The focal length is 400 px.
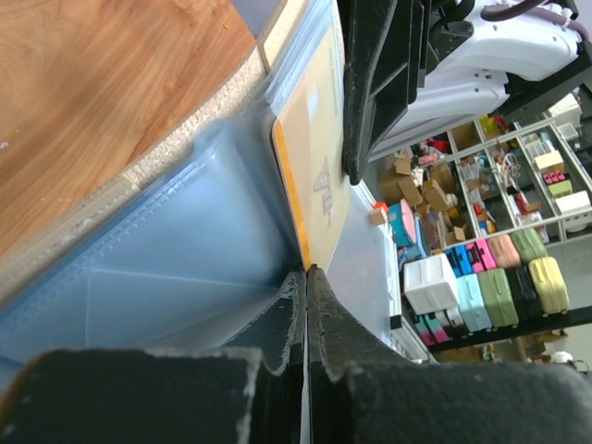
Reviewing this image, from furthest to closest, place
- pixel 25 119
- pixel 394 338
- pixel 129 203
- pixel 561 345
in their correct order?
pixel 561 345
pixel 394 338
pixel 25 119
pixel 129 203

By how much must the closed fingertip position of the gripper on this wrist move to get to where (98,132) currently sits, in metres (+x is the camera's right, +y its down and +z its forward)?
(-0.165, -0.092, 0.182)

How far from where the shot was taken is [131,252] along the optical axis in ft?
0.321

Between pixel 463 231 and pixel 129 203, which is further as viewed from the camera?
pixel 463 231

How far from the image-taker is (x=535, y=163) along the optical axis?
459.1 centimetres

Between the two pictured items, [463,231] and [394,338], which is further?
[463,231]

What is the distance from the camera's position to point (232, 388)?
3.3 centimetres

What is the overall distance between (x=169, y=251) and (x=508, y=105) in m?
0.489

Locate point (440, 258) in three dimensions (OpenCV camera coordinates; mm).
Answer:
(1445, 365, 3931)

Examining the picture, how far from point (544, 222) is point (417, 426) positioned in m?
4.971

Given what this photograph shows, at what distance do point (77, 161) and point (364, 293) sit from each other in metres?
0.548

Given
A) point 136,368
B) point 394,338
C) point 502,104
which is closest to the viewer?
point 136,368

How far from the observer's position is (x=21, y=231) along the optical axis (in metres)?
0.255

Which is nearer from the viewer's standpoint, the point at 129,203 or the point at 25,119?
the point at 129,203

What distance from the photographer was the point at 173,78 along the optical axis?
1.452 ft

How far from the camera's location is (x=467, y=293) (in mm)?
4041

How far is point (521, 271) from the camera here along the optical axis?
13.144ft

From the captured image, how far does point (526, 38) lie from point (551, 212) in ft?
15.609

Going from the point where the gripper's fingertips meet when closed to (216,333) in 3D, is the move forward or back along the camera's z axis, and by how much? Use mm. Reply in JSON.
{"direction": "back", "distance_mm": 23}

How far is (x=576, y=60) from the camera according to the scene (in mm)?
400

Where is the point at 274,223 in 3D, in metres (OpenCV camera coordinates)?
(-0.007, 0.000, 0.126)

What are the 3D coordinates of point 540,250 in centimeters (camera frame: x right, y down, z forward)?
(255.8, 29.6, 405.7)

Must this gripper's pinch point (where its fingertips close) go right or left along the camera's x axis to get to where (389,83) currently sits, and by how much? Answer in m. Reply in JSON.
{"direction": "right", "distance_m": 0.044}

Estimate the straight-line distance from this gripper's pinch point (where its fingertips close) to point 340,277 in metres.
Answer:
0.519

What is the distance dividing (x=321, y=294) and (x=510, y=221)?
5.083 meters

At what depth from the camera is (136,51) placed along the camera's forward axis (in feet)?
1.326

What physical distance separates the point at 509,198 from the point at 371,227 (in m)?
4.409
